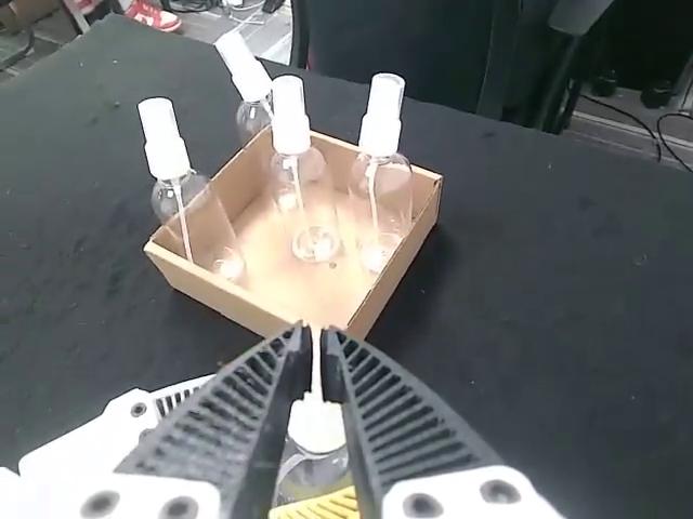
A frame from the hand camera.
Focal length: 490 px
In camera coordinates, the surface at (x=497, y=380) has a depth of 0.30 m.
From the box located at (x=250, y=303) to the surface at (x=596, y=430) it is 0.21 m.
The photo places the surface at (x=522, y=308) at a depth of 0.32 m.
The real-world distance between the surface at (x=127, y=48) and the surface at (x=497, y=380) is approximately 0.50 m.
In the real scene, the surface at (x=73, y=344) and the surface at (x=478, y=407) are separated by 0.27 m, point to point.
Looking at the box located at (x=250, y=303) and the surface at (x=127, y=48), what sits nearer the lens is the box located at (x=250, y=303).
